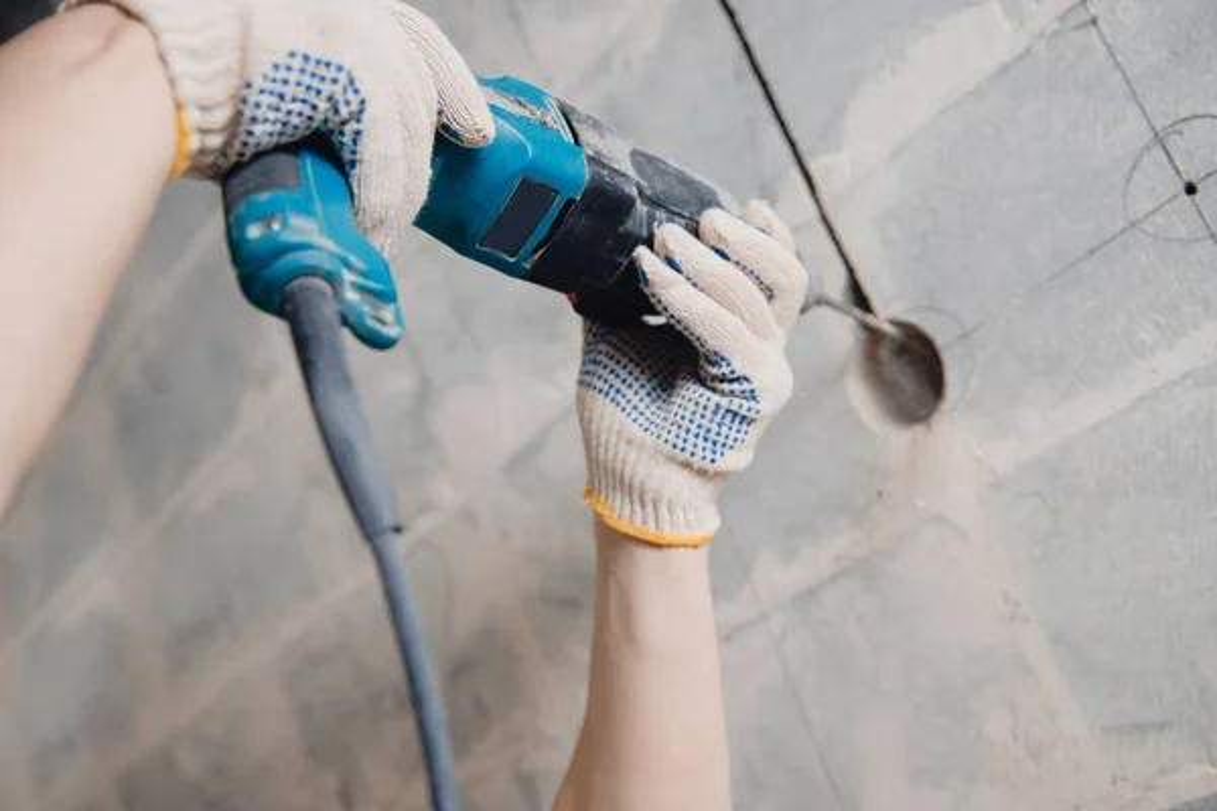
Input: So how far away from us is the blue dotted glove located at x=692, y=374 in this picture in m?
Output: 0.802 metres
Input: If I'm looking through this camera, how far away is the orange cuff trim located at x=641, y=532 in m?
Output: 0.787 metres
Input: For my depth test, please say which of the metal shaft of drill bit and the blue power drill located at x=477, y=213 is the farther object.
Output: the metal shaft of drill bit
